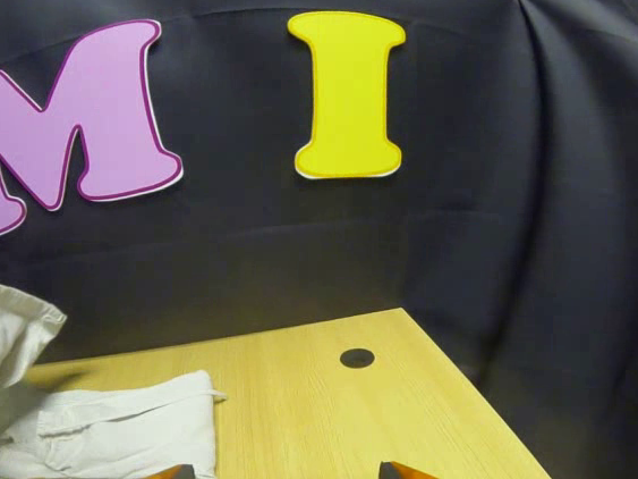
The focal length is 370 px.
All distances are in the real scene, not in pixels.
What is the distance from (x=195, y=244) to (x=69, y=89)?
0.34m

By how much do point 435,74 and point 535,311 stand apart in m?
0.52

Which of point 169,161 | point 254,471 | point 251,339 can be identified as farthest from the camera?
point 251,339

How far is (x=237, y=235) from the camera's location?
0.54m

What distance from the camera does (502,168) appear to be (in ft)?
1.97

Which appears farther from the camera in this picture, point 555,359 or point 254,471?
point 555,359

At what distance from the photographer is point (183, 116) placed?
0.45m

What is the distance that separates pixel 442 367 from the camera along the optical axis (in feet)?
1.65

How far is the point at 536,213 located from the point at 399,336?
383mm

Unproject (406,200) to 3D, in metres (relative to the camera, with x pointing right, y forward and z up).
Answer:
(0.142, 0.584, 0.076)

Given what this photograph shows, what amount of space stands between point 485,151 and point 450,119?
9.5cm

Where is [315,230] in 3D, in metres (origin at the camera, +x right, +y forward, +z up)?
(-0.005, 0.568, 0.016)

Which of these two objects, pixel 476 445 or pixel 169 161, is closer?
pixel 476 445

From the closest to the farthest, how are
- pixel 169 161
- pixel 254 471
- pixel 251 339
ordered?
pixel 254 471 < pixel 169 161 < pixel 251 339

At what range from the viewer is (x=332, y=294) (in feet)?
2.07

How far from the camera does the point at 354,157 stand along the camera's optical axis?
0.53m

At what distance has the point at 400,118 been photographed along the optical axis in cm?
52.8

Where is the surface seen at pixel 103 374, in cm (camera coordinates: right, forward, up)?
(-38.9, 52.7, -25.8)

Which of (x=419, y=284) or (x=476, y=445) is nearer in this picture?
(x=476, y=445)

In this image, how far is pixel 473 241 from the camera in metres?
0.65

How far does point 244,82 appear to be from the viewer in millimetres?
454

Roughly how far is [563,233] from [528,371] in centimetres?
32.3

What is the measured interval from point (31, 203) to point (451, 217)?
2.237 ft
